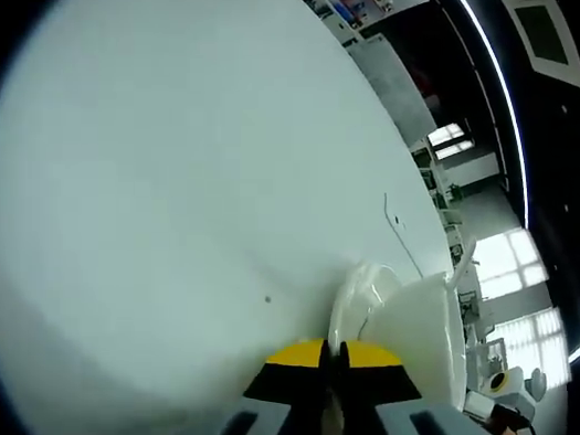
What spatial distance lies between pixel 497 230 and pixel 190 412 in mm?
6163

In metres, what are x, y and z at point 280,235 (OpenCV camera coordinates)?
(-0.006, 0.010, 0.134)

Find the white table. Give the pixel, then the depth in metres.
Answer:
(178, 192), 0.095 metres

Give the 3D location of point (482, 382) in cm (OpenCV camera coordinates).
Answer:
(133.6, 119.2, 91.6)

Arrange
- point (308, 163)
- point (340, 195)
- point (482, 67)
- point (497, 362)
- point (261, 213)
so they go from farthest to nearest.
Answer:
point (482, 67), point (497, 362), point (340, 195), point (308, 163), point (261, 213)

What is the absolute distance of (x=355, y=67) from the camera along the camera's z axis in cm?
58.5

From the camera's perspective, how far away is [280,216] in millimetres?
138

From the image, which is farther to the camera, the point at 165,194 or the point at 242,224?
the point at 242,224

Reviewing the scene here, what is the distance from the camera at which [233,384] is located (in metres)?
0.078

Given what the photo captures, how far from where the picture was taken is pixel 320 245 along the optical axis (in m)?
0.158

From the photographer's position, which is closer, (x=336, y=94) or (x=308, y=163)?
(x=308, y=163)

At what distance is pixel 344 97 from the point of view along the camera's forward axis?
1.126 ft

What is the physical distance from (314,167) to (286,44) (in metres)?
0.204

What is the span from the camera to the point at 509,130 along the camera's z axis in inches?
109.77

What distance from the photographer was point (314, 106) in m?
0.236

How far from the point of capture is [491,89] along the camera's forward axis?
269.4 cm

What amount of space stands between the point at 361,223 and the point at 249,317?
156 mm

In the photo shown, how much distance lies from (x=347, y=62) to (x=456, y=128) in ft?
19.425
